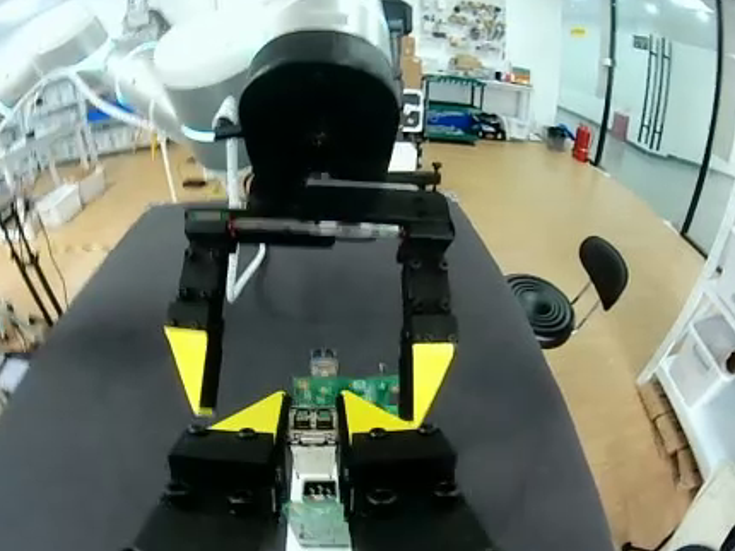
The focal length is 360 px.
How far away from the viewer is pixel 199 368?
136mm

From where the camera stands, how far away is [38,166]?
3298 millimetres

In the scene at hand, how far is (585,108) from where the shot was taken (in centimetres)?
344.7

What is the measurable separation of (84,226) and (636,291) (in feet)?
12.52

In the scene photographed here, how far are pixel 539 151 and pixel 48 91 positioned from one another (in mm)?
6273

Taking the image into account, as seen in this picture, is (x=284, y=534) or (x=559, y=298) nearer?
(x=284, y=534)

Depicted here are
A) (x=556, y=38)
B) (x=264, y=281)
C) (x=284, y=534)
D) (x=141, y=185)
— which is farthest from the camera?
(x=556, y=38)

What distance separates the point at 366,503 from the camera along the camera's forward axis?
6.5 cm

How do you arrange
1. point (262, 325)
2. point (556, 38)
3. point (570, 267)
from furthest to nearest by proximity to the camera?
point (556, 38)
point (570, 267)
point (262, 325)

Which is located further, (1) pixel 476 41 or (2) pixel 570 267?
(1) pixel 476 41

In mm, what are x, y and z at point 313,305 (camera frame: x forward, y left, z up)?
(466, 70, -39)

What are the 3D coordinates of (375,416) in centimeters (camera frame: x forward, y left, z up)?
(9.8, -0.3, -4.0)

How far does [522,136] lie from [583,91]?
1055mm

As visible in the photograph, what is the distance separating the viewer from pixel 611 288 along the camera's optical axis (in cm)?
88.5

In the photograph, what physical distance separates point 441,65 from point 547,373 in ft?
12.71

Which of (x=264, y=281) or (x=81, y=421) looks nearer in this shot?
(x=81, y=421)

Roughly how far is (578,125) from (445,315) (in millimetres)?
4703

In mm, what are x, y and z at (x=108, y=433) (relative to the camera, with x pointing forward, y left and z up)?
(278, 263, -170)

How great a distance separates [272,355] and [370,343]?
0.373ft

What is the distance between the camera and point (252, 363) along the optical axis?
1.255 ft

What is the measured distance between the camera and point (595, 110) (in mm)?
3295

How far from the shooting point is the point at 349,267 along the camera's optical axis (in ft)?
1.76

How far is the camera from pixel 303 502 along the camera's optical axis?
0.14 m
